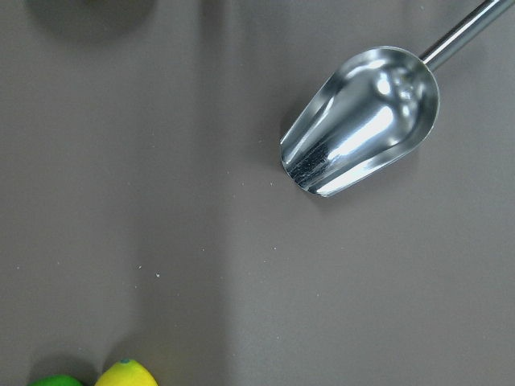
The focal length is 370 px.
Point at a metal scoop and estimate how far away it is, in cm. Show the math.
Pixel: (374, 110)
Edges: (365, 51), (434, 120)
Size in pixels = √((434 − 365)² + (120 − 51)²) = 98 px
Actual size ≈ 8.6 cm
Depth = focal length × actual size / size in pixels = 370 × 8.6 / 98 = 32.5 cm
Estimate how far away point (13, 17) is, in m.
0.37
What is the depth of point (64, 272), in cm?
37.1
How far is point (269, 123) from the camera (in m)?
0.37
